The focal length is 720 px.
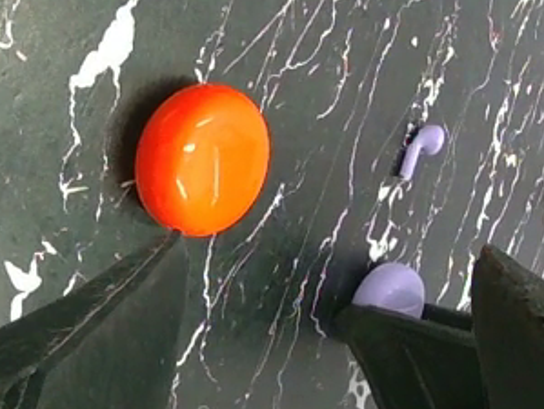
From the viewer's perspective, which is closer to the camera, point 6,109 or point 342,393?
point 6,109

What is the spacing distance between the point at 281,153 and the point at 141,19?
0.283 feet

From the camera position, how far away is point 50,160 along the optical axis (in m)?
0.205

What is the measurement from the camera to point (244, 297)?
288mm

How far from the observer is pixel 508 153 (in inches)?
17.71

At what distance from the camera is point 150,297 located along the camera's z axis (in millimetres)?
123

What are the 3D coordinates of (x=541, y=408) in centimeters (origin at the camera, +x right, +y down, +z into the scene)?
(3.7, 2.8, 9.5)

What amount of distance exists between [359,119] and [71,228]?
14.4 centimetres

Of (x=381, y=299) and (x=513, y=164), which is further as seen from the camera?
(x=513, y=164)

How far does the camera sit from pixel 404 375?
320mm

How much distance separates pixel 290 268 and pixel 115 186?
0.338ft

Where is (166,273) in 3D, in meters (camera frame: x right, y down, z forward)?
(-0.019, 0.013, 0.135)

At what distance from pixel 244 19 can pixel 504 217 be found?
0.969ft

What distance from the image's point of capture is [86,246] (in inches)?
8.78

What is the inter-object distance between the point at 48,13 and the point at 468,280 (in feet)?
1.115

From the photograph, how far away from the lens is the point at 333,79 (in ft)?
0.955

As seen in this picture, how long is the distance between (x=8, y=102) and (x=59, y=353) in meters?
0.118

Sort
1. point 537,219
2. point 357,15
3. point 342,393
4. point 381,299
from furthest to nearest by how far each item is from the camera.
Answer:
point 537,219, point 342,393, point 381,299, point 357,15

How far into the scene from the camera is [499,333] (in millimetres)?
120

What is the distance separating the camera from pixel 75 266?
222mm

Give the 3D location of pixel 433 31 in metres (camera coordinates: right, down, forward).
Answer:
(0.080, -0.085, 0.341)

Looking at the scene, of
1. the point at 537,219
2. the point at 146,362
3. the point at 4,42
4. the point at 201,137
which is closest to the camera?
the point at 146,362
